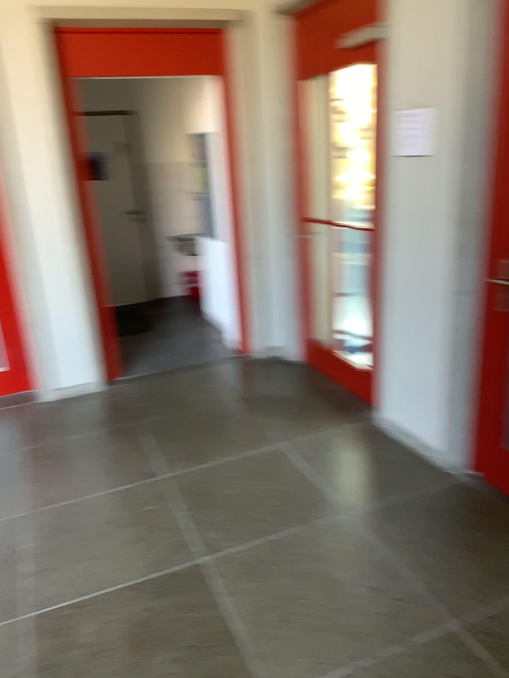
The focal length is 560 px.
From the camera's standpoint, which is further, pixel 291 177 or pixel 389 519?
pixel 291 177

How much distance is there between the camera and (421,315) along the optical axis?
2.66 meters

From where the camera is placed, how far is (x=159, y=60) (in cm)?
377

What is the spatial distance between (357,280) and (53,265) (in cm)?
203

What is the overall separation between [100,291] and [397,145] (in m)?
2.42

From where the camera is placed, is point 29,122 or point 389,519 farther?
point 29,122

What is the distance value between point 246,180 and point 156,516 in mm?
2518

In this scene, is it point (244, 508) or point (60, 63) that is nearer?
point (244, 508)

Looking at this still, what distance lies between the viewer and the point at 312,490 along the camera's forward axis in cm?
268

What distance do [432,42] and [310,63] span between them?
107 cm

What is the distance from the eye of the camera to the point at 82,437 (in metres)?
3.33

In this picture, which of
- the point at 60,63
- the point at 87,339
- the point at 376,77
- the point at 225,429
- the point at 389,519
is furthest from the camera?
the point at 87,339

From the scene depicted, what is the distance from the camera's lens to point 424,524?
7.83ft

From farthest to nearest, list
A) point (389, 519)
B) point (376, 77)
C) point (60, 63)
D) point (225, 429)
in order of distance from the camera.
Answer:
point (60, 63) → point (225, 429) → point (376, 77) → point (389, 519)

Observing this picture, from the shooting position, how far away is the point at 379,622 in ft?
6.32

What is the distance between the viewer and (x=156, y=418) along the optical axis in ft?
11.5

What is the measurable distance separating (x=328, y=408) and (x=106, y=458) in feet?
4.45

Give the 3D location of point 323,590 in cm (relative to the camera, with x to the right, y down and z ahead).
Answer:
(26, 96, 207)

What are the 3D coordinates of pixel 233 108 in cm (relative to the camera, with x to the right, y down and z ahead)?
(-14, -158, 398)

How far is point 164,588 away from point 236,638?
370 mm

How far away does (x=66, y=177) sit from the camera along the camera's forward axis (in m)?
3.72

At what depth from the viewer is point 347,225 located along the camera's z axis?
3156 millimetres

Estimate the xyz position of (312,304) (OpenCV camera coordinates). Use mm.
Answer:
(403, -183, 3809)
